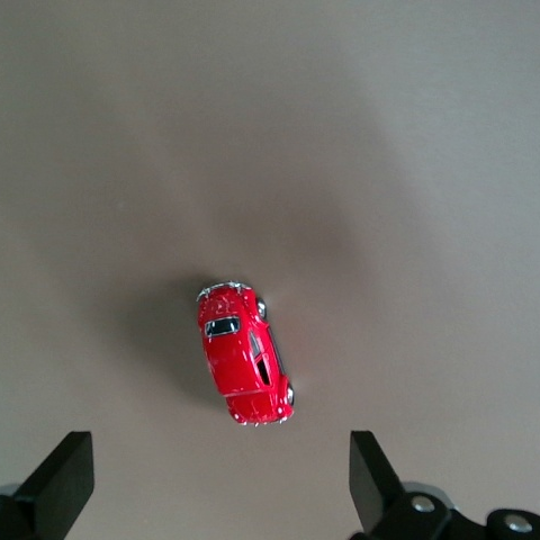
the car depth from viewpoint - 26.6 centimetres
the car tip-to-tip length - 9.4 centimetres
